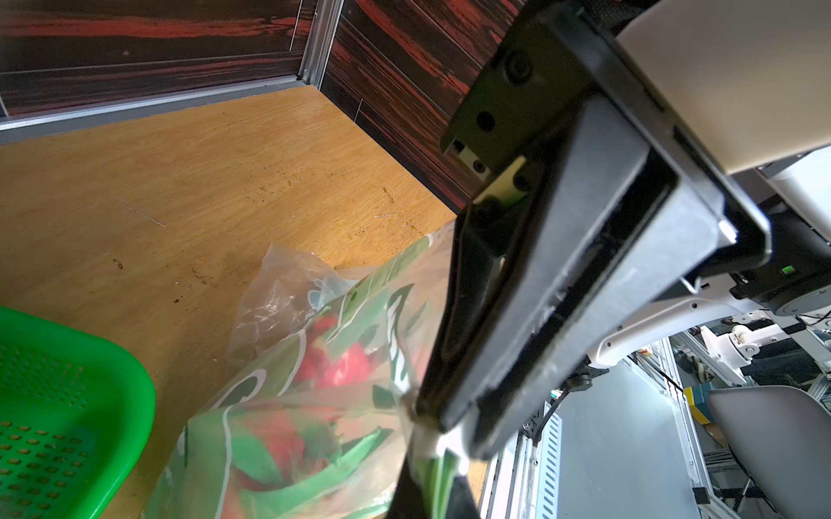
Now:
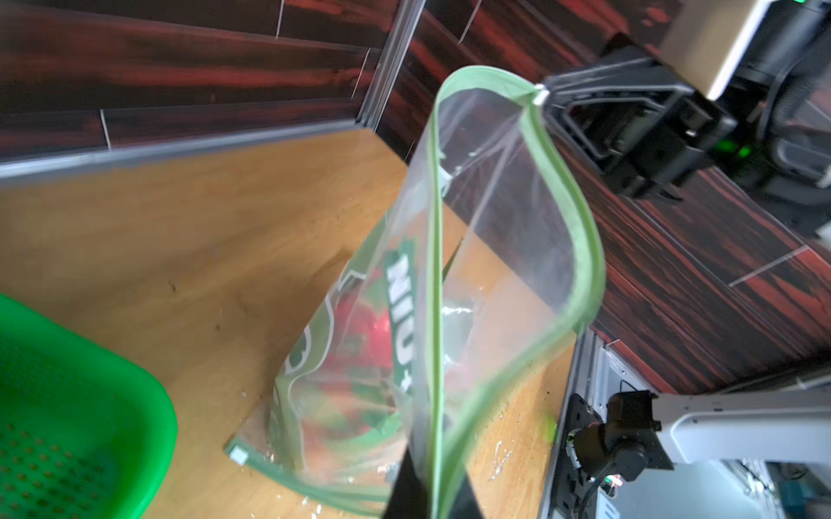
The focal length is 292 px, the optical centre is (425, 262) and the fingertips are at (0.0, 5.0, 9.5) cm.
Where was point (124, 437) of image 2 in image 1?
[102, 409]
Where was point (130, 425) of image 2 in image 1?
[106, 392]
